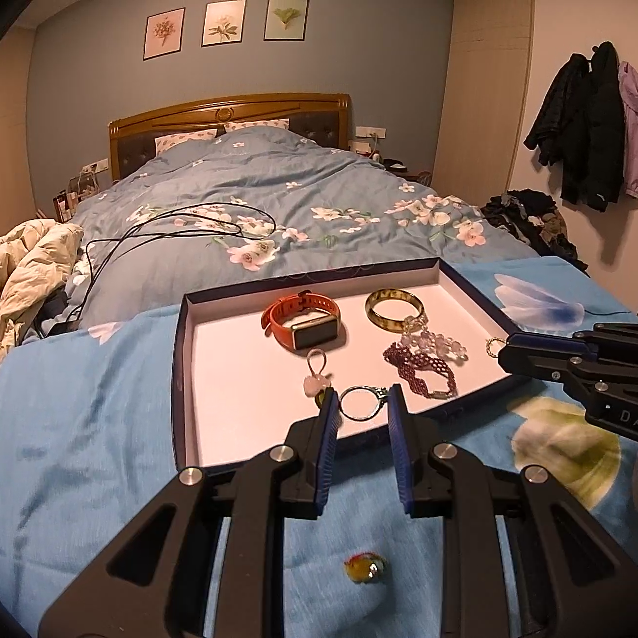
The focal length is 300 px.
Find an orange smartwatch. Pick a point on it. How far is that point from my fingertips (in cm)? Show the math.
Where the fingertips would meet: at (360, 396), depth ≈ 13.1 cm
Orange smartwatch: at (311, 333), depth ≈ 25.5 cm
Forward = object depth − fingertip depth = 25.5 − 13.1 = 12.4 cm
Right of the fingertips ≈ -4.2 cm
Down from the fingertips ≈ -2.1 cm
Distance = √(forward² + right² + down²) = √(12.4² + (-4.2)² + (-2.1)²) = 13.3 cm
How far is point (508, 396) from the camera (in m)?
0.24
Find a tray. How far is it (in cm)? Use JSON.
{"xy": [238, 397], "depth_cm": 21.3}
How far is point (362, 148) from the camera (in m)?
2.16
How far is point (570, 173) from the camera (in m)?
1.18
